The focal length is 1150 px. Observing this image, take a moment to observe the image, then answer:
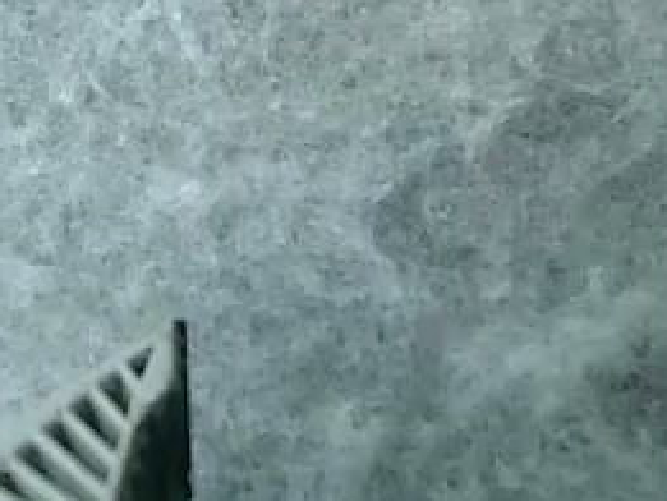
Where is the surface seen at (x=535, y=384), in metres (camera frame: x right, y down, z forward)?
(0.027, 0.018, 0.157)

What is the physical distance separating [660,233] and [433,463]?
0.150 feet

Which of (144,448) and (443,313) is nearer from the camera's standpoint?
(144,448)

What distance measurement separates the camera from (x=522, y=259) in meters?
0.162

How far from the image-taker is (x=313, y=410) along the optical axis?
156 mm

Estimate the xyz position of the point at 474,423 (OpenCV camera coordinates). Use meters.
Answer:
(0.019, 0.023, 0.155)

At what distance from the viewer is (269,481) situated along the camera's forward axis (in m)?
0.154

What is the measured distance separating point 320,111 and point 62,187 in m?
0.039

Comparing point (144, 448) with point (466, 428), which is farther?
point (466, 428)

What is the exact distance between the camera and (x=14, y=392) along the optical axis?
157mm

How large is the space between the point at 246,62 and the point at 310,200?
0.024m

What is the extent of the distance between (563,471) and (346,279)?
39 mm

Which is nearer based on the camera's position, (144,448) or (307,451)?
(144,448)

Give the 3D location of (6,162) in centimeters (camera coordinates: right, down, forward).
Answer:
(-4.7, -1.3, 16.7)

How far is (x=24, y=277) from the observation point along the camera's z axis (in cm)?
16.2

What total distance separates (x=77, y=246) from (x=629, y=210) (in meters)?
0.078

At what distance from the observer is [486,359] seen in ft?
0.518

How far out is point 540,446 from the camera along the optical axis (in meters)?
0.155

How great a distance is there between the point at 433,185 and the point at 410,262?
0.012 meters

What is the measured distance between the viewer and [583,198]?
16.4 centimetres

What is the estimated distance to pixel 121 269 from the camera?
6.38 inches
